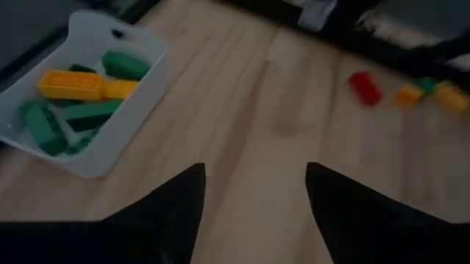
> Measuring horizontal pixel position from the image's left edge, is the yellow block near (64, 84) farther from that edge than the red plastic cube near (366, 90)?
No
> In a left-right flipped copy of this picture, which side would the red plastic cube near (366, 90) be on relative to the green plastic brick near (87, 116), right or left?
Left
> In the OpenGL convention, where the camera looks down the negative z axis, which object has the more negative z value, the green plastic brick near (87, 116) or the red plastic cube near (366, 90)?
The red plastic cube
